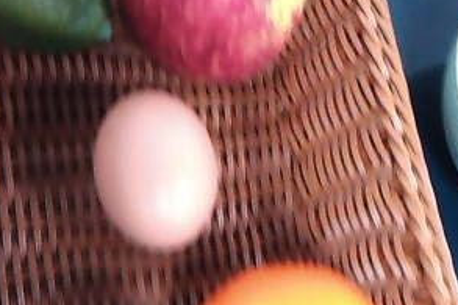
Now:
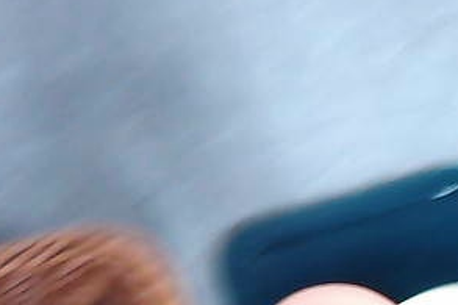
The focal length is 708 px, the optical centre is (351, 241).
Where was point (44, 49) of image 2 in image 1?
out of view
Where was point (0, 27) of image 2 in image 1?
out of view
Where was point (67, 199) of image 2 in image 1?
out of view
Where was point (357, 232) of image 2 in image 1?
out of view
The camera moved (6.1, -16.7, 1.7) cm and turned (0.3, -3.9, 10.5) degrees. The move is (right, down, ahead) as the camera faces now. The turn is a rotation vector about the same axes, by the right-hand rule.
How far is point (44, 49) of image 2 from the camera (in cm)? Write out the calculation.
Match in image 1: out of view, so can't triangulate
Estimated depth ~ 36.2 cm
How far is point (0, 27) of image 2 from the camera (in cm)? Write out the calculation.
Match in image 1: out of view, so can't triangulate
Estimated depth ~ 36.0 cm
